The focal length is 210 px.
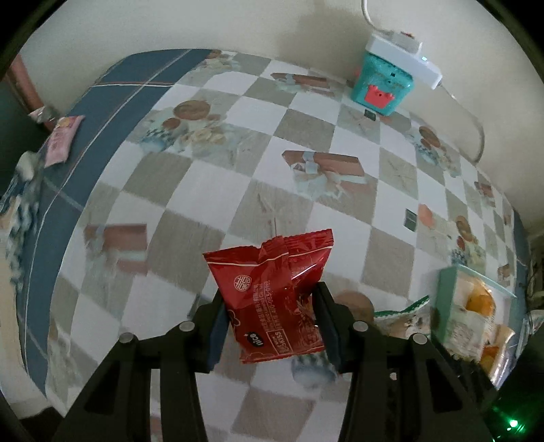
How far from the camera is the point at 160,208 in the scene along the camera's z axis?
181 mm

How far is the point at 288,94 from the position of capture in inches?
9.63

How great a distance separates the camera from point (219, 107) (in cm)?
22.4

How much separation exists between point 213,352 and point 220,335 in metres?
0.013

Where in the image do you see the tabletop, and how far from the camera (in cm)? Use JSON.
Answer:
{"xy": [238, 143], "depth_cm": 21.0}

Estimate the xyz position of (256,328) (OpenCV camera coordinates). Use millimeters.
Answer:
(-7, 46, 93)

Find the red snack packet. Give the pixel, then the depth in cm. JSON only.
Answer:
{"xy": [272, 292], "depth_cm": 9.1}

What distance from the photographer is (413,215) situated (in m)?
0.208

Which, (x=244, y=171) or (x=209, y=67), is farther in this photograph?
(x=209, y=67)

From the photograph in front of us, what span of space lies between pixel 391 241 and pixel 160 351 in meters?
0.218

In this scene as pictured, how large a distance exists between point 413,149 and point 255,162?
241 mm

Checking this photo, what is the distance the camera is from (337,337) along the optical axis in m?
0.068

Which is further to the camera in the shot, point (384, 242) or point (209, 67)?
point (209, 67)

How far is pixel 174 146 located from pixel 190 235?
0.357ft

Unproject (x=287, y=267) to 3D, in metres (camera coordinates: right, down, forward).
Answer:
(0.007, 0.015, 0.095)

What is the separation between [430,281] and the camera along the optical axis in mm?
188

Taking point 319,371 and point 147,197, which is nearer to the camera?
point 319,371

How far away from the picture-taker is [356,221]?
0.648 feet

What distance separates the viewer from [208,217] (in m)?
0.183
